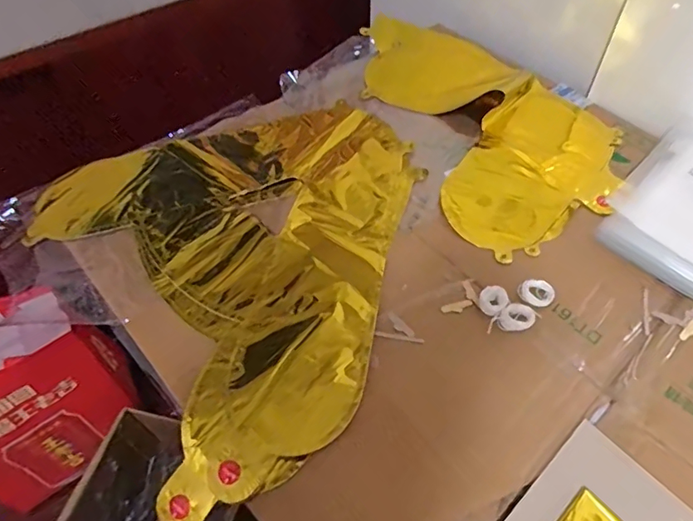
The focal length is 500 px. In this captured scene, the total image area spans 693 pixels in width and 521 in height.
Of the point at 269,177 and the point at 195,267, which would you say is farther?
the point at 269,177

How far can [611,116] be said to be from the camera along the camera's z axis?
1.950 feet

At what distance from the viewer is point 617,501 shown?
34.0cm

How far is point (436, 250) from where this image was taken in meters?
0.467

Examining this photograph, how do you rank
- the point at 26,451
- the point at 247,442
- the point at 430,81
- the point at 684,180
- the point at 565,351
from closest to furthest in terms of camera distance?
1. the point at 247,442
2. the point at 565,351
3. the point at 684,180
4. the point at 430,81
5. the point at 26,451

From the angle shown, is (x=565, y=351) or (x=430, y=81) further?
(x=430, y=81)

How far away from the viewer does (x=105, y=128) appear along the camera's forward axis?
888 mm

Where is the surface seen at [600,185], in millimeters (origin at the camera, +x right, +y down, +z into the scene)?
(268, -79, 514)

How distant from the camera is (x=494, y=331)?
0.417 meters

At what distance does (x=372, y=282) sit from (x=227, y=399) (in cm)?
15.1

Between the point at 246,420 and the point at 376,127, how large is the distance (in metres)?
0.348

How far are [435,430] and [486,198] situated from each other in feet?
0.786

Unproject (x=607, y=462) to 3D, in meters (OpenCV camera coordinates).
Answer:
(0.184, 0.141, 0.353)

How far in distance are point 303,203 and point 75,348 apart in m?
0.578

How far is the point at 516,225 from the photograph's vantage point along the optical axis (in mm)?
482

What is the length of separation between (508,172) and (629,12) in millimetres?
231

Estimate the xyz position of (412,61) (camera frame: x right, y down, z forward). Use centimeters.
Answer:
(9.1, -27.1, 66.5)

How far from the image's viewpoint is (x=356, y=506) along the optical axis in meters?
0.348

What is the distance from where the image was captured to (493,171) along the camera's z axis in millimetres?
524

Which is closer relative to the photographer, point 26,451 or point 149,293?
point 149,293

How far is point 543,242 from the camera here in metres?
0.475

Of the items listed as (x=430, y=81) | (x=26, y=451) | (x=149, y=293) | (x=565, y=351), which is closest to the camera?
(x=565, y=351)

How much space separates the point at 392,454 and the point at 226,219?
10.41 inches
